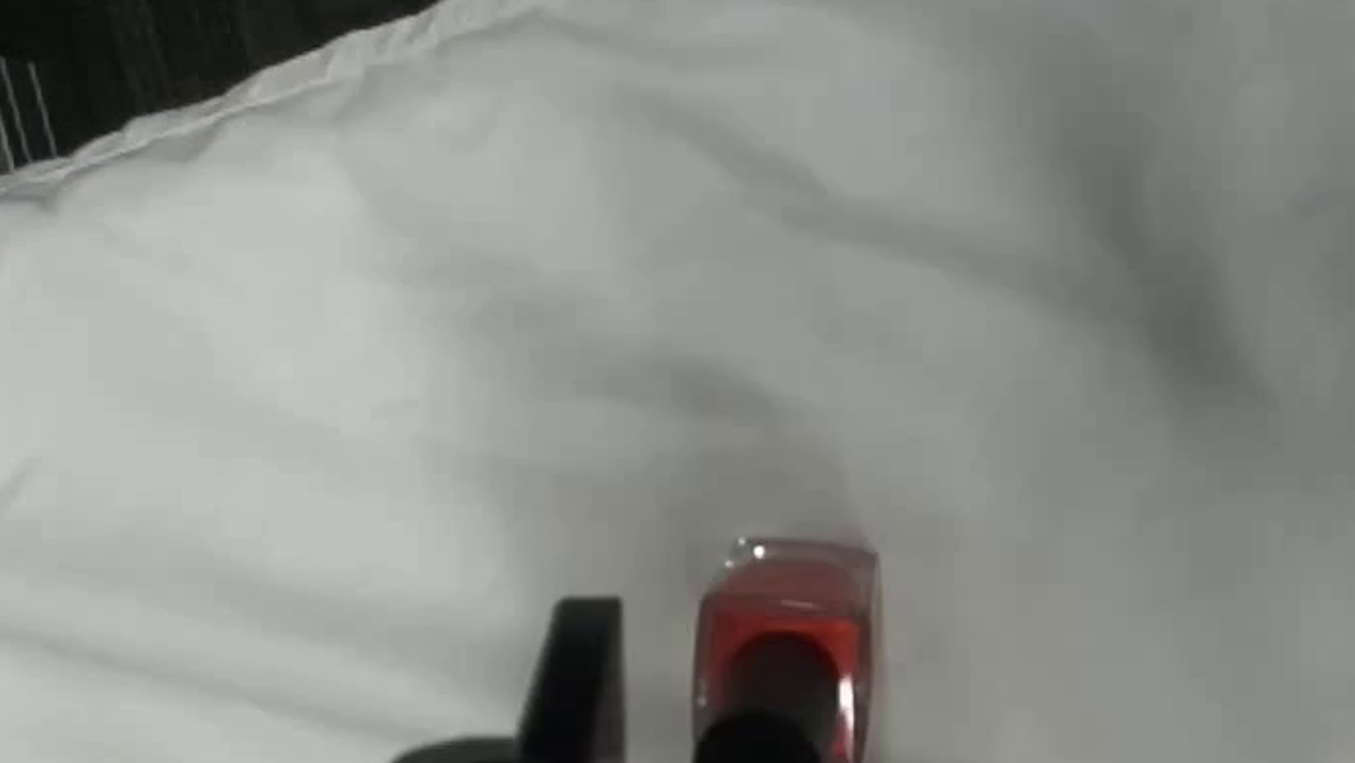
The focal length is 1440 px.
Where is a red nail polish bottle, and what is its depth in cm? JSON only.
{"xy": [789, 612], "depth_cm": 22.4}
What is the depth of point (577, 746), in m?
0.126
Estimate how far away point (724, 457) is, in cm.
25.6
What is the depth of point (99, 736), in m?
0.278
